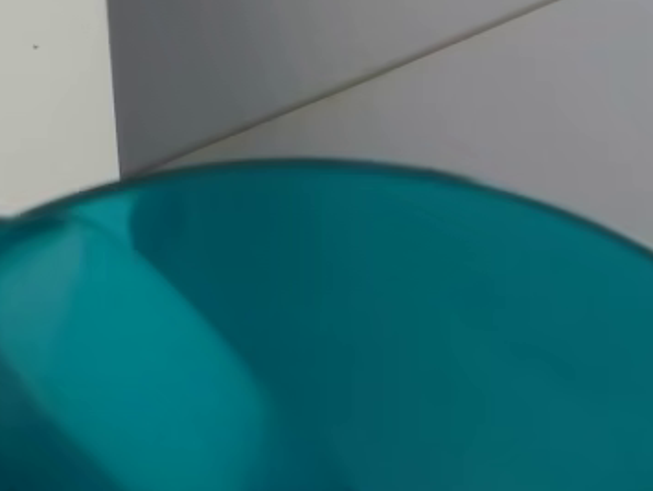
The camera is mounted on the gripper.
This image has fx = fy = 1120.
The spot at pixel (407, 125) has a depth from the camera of 19 inches.
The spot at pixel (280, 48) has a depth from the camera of 20 inches.
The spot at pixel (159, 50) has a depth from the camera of 21 inches.
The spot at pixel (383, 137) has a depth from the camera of 19 inches.
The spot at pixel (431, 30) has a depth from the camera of 19 inches.
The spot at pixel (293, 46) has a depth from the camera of 20 inches.
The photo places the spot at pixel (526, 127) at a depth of 18 inches.
